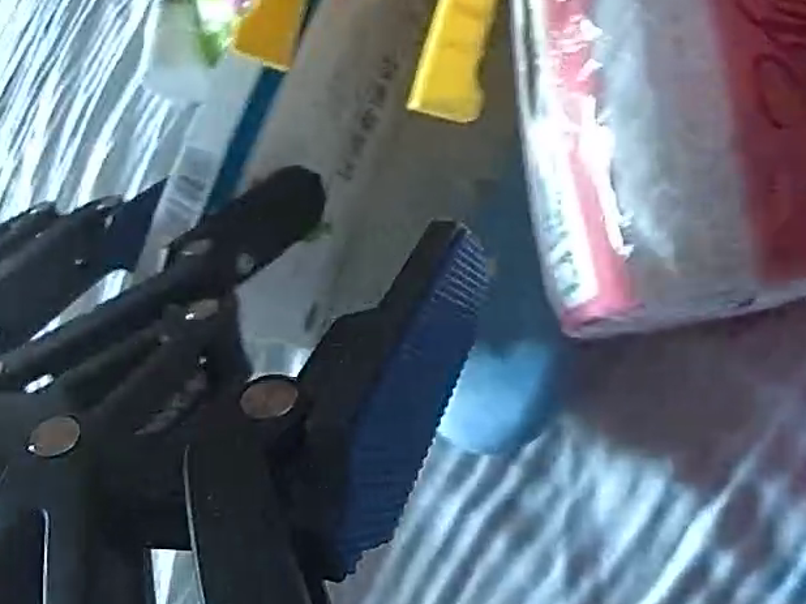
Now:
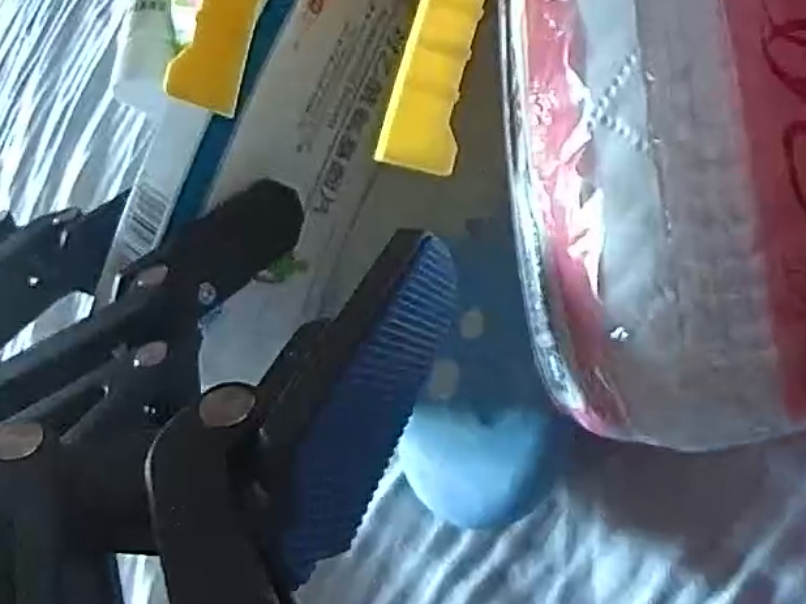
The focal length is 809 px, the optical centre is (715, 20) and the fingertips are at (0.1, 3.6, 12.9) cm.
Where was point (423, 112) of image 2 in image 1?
[453, 66]
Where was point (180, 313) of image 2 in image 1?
[222, 279]
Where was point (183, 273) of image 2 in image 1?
[224, 245]
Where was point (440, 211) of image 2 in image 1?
[456, 182]
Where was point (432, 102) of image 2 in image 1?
[460, 57]
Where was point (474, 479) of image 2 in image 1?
[488, 408]
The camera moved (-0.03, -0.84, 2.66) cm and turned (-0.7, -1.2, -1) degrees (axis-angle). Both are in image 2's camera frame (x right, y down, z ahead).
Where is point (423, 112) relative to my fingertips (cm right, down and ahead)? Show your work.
Match in image 1: (453, 66)
Lens distortion: small
Without the rotation = (453, 66) rotated by (0.7, 1.2, 1) degrees = (471, 51)
Parallax in y = 51 - 112 = -61 px
Pixels from centre = 51 - 20 = 31 px
Depth = (focal length × move down - pixels from centre × move ahead) / parallax = (809 × (-0.84) - 31 × 2.66) / (-61) = (-679.56 - 82.46) / (-61) = -762.02 / (-61) = 12.5 cm
Right of the camera ≈ -4.8 cm
Down from the camera ≈ 1.5 cm
Offset = (right, down, depth) - fingertips = (-4.8, 1.5, 12.5) - (0.1, 3.6, 12.9) = (-4.9, -2.1, -0.4) cm
Is that point where the fingertips would close? no
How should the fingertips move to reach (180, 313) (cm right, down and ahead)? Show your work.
Match in image 1: (222, 279)
Lens distortion: too large to triangulate
Estimated depth ≈ 11.3 cm
Right of the camera ≈ -9.5 cm
Down from the camera ≈ 5.2 cm
Offset = (right, down, depth) - fingertips = (-9.5, 5.2, 11.3) - (0.1, 3.6, 12.9) = (-9.6, 1.6, -1.6) cm
Is that point where the fingertips would close? no
